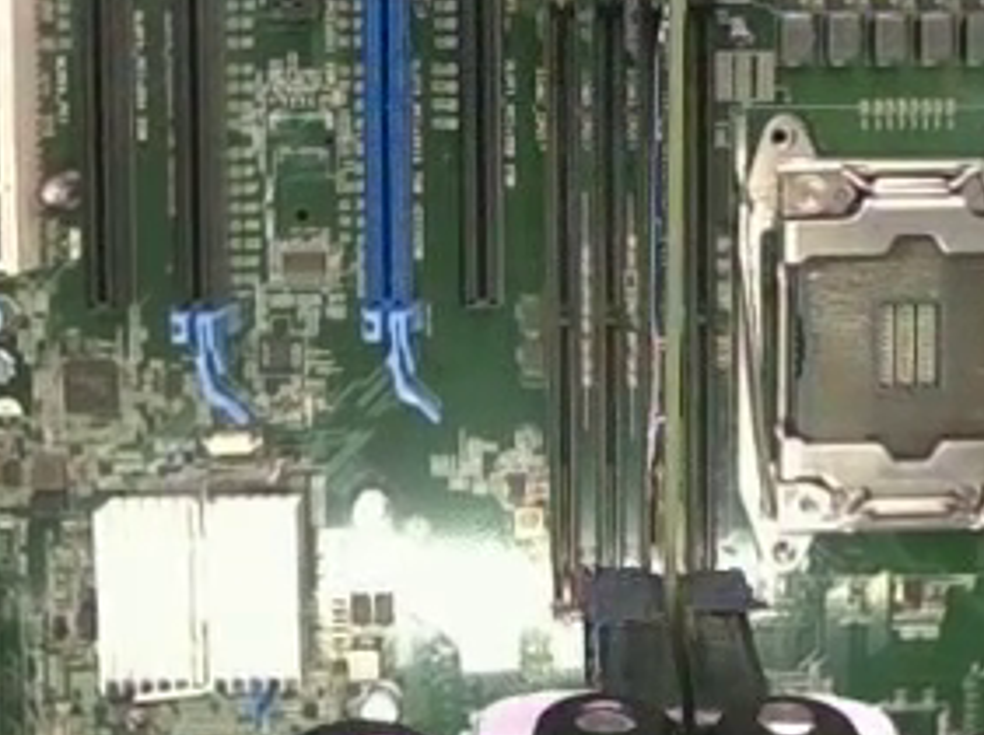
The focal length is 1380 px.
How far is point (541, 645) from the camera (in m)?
0.31
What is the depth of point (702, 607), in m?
0.14
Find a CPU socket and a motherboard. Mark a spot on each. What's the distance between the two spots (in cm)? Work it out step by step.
CPU socket: pixel (905, 313), depth ≈ 31.0 cm
Motherboard: pixel (477, 155), depth ≈ 30.5 cm
Difference in the image plane ≈ 10.2 cm
Depth difference = 31.0 − 30.5 = 0.5 cm
Total distance = √(difference in the image plane² + depth difference²) = √(10.2² + 0.5²) = 10.2 cm
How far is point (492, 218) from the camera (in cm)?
30.6
